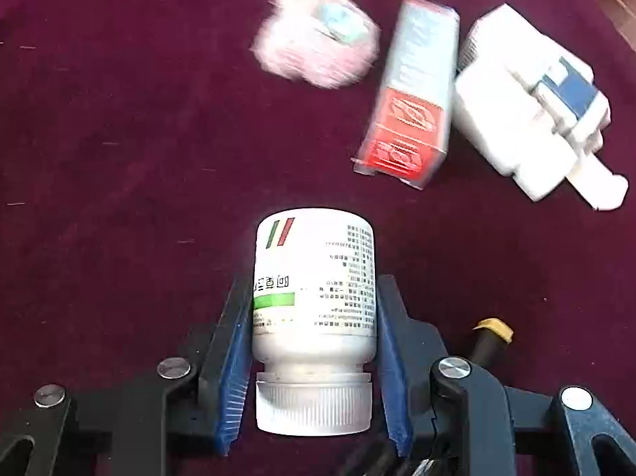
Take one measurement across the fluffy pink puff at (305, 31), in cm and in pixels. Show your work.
Physical size ≈ 5.5 cm
Endpoints: (268, 17), (374, 59)
Apparent size = sqrt((374 - 268)^2 + (59 - 17)^2) = 114 px
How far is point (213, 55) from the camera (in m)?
0.19
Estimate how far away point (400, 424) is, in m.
0.07
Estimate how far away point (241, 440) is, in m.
0.12
